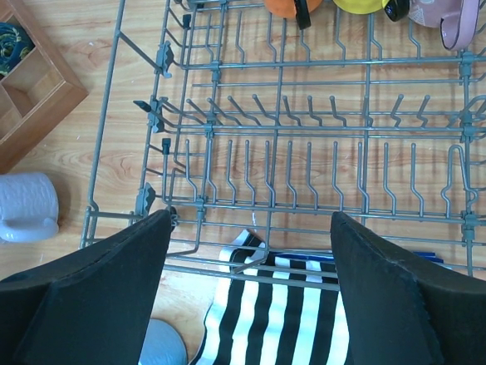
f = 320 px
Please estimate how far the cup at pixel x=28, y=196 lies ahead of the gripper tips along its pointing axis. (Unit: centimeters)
18.4 centimeters.
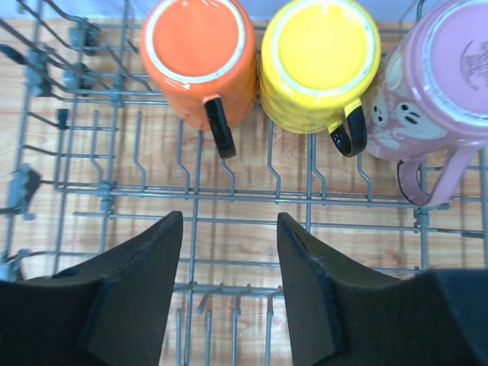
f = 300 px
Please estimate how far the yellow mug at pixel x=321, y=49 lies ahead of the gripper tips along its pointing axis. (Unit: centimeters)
11.7 centimeters.
